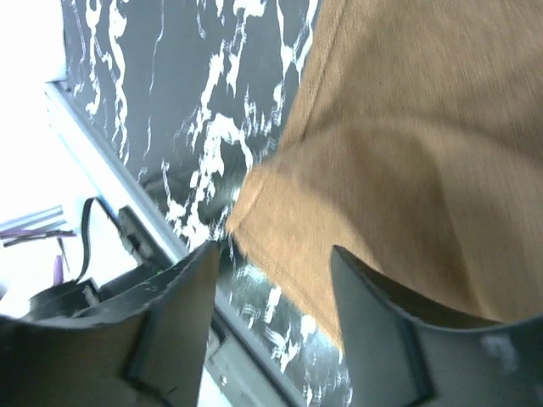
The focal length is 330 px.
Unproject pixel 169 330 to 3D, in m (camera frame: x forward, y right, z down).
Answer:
(0.084, -0.027, 0.031)

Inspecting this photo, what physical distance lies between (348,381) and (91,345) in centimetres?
23.3

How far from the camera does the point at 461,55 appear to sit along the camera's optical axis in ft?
0.40

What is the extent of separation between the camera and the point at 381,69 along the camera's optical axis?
0.14 meters

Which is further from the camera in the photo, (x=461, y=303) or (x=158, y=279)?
(x=461, y=303)

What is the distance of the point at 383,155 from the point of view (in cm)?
15.6

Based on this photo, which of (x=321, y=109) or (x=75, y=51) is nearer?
(x=321, y=109)

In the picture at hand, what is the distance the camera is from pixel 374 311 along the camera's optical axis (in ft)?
0.27

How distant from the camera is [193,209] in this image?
0.974 feet

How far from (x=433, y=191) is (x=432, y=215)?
12mm

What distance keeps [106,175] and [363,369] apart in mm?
398

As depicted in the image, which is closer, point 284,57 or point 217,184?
point 284,57

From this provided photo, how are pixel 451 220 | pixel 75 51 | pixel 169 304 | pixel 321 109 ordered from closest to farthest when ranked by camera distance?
pixel 169 304 → pixel 451 220 → pixel 321 109 → pixel 75 51

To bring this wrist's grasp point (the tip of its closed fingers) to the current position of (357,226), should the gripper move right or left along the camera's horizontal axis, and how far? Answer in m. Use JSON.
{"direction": "right", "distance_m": 0.047}

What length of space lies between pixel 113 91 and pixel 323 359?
0.997ft

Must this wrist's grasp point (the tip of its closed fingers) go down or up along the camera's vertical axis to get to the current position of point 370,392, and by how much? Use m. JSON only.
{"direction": "down", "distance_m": 0.029}

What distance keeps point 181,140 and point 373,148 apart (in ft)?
0.55

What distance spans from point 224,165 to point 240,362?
222mm

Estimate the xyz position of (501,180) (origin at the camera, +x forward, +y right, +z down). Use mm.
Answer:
(127, 88, -10)

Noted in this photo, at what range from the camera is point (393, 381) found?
0.228 feet

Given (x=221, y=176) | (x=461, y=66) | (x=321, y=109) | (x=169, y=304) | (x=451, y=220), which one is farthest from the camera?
(x=221, y=176)

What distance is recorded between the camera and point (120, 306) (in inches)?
3.08

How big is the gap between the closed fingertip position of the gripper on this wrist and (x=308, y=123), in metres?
0.07

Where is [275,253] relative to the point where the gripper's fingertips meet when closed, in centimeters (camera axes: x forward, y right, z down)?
(9.0, 0.2, 1.4)

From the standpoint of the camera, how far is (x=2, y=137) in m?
0.47

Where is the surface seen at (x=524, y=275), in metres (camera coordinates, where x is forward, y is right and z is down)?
(0.134, 0.102, 0.028)

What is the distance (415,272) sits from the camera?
0.552ft
